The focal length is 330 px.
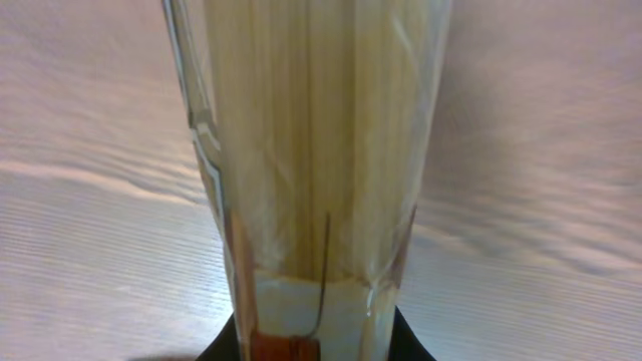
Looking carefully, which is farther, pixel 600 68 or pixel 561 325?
pixel 561 325

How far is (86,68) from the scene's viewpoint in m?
0.229

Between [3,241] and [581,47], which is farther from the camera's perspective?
[3,241]

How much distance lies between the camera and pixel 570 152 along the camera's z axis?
23.9 centimetres

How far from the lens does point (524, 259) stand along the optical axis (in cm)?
25.3

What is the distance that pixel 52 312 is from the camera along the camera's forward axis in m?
0.260

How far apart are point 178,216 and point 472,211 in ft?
0.734

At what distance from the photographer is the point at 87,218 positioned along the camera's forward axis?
24.7 centimetres

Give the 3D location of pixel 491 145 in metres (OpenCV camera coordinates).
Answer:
(0.123, -0.026, 0.238)

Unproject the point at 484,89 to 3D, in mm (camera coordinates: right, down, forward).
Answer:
(115, -65, 231)

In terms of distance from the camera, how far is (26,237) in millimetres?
250

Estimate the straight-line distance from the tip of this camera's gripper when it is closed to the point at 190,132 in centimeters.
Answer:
18.4

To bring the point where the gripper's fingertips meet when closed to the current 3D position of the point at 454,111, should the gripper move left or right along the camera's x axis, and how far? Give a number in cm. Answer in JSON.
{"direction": "right", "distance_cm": 9.6}

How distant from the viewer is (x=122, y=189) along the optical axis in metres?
0.243

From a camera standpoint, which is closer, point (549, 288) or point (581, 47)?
point (581, 47)

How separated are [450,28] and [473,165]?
9.9 cm

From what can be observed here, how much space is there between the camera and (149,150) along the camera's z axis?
23.9 centimetres

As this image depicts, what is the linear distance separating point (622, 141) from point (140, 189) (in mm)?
359

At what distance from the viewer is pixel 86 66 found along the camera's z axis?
22.9 cm

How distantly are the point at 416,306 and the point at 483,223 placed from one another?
0.274ft

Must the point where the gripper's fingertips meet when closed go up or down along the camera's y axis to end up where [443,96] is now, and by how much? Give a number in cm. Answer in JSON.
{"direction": "up", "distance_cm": 9.4}

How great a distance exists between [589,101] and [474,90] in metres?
0.084

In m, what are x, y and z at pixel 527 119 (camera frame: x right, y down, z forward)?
(0.148, -0.044, 0.235)

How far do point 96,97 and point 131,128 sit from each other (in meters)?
0.032

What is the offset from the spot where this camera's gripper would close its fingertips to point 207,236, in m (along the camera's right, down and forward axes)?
(-0.088, 0.009, 0.154)
